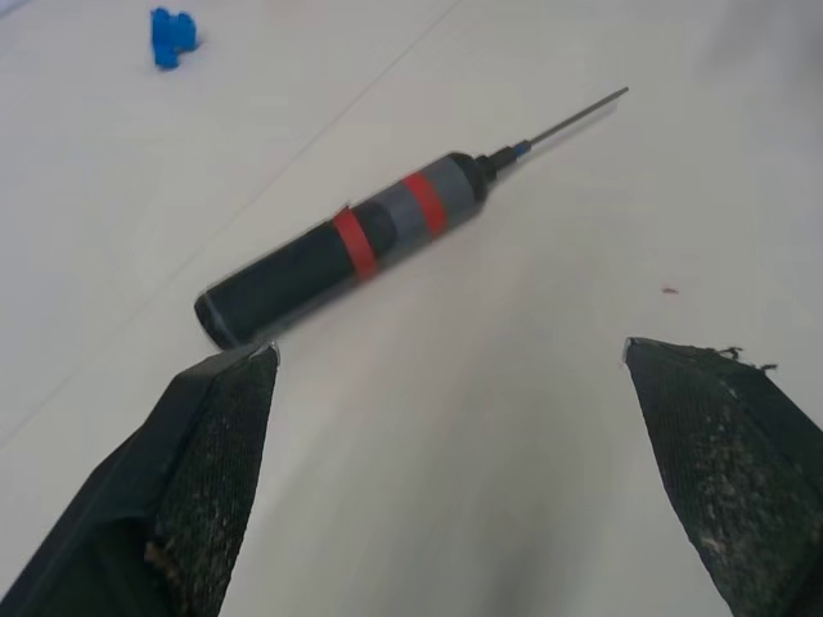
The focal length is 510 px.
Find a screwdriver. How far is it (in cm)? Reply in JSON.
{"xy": [252, 305], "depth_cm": 22.5}
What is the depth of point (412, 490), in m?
0.191
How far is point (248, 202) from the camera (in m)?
0.306
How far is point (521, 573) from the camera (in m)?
0.163
